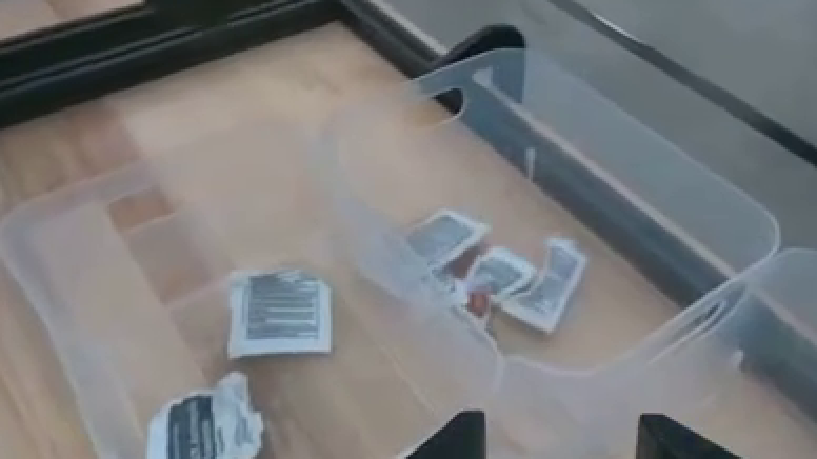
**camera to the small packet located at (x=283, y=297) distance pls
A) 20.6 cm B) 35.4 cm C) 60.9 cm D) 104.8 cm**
B

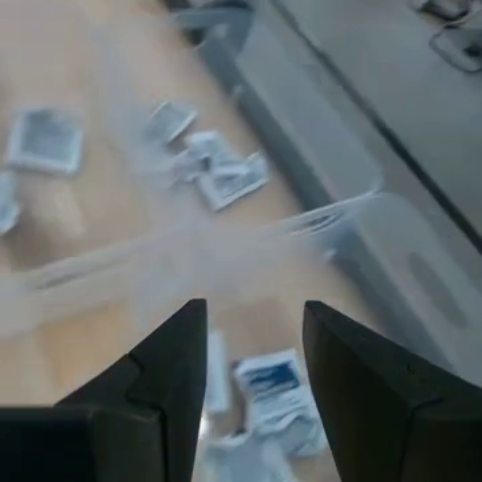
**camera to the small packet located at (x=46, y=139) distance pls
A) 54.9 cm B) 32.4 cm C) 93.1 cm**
B

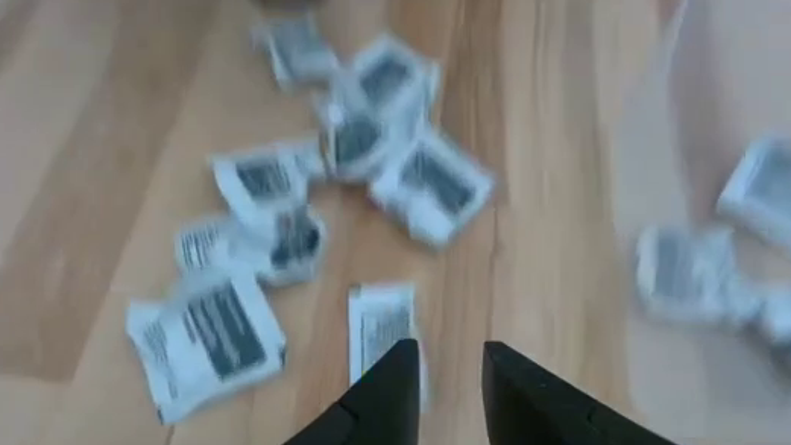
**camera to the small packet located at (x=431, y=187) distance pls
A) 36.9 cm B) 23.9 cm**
B

